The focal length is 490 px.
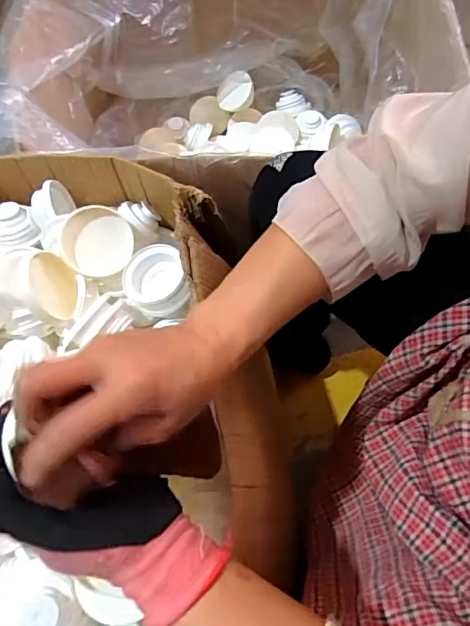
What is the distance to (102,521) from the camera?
295 mm

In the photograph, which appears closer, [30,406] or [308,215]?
[30,406]

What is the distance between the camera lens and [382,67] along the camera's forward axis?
0.782 meters

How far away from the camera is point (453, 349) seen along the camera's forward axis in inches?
17.10

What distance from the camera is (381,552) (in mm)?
520

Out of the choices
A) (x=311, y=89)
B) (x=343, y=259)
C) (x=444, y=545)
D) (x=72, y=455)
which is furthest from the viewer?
(x=311, y=89)

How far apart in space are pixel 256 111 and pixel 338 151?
0.629 metres

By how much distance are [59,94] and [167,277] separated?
1.289 ft

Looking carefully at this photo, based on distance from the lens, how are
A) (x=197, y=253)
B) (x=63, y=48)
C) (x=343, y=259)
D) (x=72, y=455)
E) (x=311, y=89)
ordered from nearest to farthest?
1. (x=72, y=455)
2. (x=343, y=259)
3. (x=197, y=253)
4. (x=63, y=48)
5. (x=311, y=89)

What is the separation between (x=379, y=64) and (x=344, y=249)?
1.951 feet

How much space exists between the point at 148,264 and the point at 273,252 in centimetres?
23.8

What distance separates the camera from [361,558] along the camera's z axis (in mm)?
530

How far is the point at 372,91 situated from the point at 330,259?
0.588 meters

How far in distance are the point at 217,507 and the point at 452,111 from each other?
0.375 m

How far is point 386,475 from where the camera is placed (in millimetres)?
488

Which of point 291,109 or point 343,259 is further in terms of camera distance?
point 291,109

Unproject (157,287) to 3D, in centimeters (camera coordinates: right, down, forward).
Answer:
(-8.7, -3.5, 57.0)

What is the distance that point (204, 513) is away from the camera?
451 millimetres

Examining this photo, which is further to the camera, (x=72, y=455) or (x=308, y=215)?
(x=308, y=215)

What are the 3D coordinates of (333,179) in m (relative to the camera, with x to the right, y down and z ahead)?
(0.077, -0.106, 0.366)

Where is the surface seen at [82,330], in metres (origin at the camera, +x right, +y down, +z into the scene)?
(-0.162, 0.013, 0.544)

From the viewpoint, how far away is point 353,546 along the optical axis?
569mm

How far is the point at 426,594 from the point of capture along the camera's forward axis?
404 millimetres
